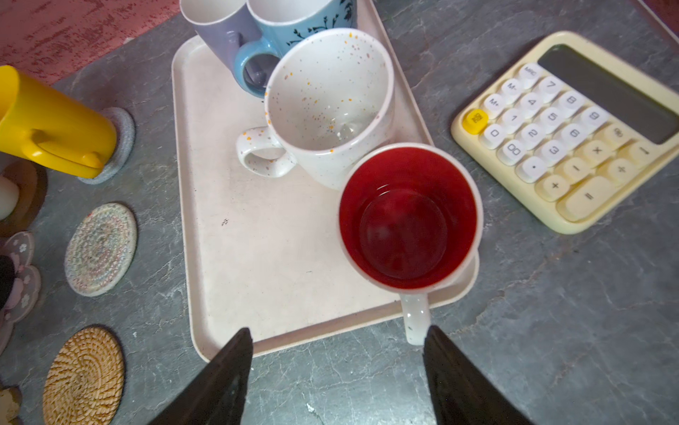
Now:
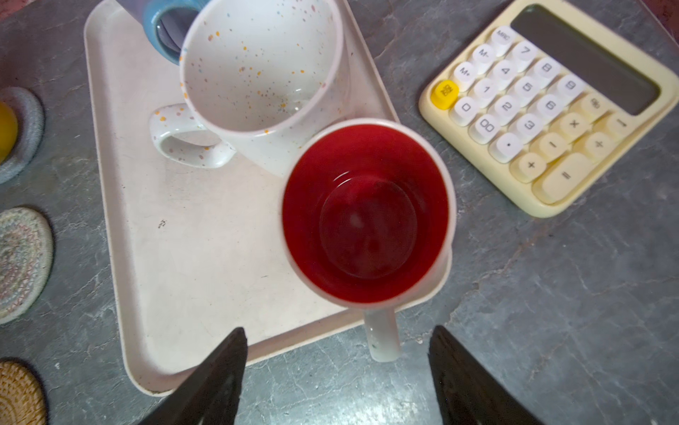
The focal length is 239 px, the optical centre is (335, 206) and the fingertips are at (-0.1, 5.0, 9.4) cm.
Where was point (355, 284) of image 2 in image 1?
[389, 280]
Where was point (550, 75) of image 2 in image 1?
[574, 106]
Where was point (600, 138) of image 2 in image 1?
[622, 164]
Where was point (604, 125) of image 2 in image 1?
[627, 152]
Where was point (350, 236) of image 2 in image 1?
[387, 239]
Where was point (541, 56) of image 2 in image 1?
[567, 90]
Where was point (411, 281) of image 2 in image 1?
[439, 280]
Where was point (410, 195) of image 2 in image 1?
[441, 207]
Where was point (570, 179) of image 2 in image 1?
[593, 199]
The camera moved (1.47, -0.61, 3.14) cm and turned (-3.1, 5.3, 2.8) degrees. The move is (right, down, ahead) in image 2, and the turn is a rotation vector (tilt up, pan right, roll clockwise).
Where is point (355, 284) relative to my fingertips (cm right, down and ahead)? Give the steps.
Match in image 1: (389, 280)
Lens distortion: small
With the camera's turn undone = (389, 280) rotated by (3.1, -5.3, -2.8) degrees = (369, 263)
Parallax in y = 263 − 284 = -21 px
Pixels from centre = 263 − 206 = 57 px
Depth = (focal length × move down − pixels from centre × move ahead) ÷ parallax = (239 × (-0.61) − 57 × 3.14) ÷ (-21) = (-145.79 − 178.98) ÷ (-21) = -324.77 ÷ (-21) = 15.5 cm
Right of the camera ≈ 1.3 cm
Down from the camera ≈ 4.7 cm
From the fingertips = (right, down, depth) − fingertips = (1.3, 4.7, 15.5) − (-0.1, 5.0, 9.4) = (1.4, -0.3, 6.1) cm
Would closing now pinch that exact spot? no
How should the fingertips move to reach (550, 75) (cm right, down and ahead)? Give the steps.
Match in image 1: (574, 106)
Lens distortion: small
With the camera's turn undone = (574, 106) rotated by (3.1, -5.3, -2.8) degrees = (533, 89)
Parallax in x = 533 − 550 = -17 px
Pixels from centre = 533 − 335 = 198 px
Depth = (focal length × move right − pixels from centre × move ahead) ÷ parallax = (239 × 1.47 − 198 × 3.14) ÷ (-17) = (351.33 − 621.72) ÷ (-17) = -270.39 ÷ (-17) = 15.9 cm
Right of the camera ≈ 14.4 cm
Down from the camera ≈ -8.2 cm
From the fingertips = (right, down, depth) − fingertips = (14.4, -8.2, 15.9) − (-0.1, 5.0, 9.4) = (14.5, -13.2, 6.5) cm
Would closing now pinch that exact spot? no
